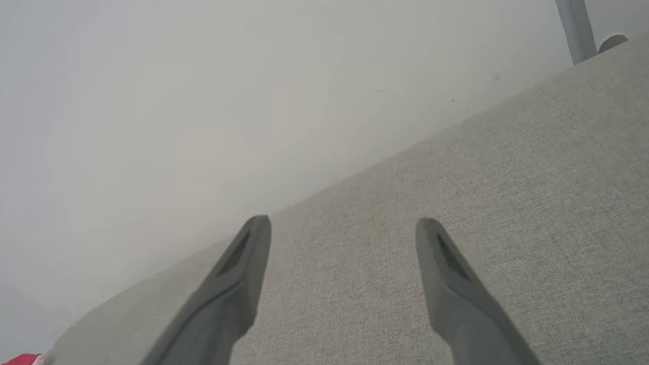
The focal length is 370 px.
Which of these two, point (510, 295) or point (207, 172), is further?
point (207, 172)

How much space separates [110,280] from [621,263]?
0.859 metres

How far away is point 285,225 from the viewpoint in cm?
44.0

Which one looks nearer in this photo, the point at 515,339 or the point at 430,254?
the point at 515,339

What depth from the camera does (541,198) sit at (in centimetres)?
24.4

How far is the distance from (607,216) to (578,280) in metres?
0.046

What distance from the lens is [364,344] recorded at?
24.9 cm

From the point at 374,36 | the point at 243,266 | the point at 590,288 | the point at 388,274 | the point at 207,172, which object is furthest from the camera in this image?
the point at 207,172

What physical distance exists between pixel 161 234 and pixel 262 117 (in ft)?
1.049

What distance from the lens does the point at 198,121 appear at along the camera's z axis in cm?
57.6

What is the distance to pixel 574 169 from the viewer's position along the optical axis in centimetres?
24.5

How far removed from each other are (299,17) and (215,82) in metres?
0.156

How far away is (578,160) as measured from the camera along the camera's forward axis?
9.81 inches

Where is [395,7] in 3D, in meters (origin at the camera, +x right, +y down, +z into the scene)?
(0.092, -0.228, 0.469)

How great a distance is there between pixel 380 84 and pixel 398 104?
1.62 inches

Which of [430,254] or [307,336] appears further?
[307,336]

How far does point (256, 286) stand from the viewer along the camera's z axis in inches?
3.62

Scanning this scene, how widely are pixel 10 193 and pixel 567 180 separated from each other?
0.851 m

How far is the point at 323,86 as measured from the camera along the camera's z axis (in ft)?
1.749

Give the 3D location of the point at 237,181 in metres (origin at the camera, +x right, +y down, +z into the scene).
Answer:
(-0.148, -0.002, 0.633)

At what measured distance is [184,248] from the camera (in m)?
0.720

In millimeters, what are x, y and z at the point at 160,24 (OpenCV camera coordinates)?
(-224, -215, 496)

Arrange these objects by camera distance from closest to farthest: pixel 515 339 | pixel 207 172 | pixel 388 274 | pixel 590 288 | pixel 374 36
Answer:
1. pixel 515 339
2. pixel 590 288
3. pixel 388 274
4. pixel 374 36
5. pixel 207 172
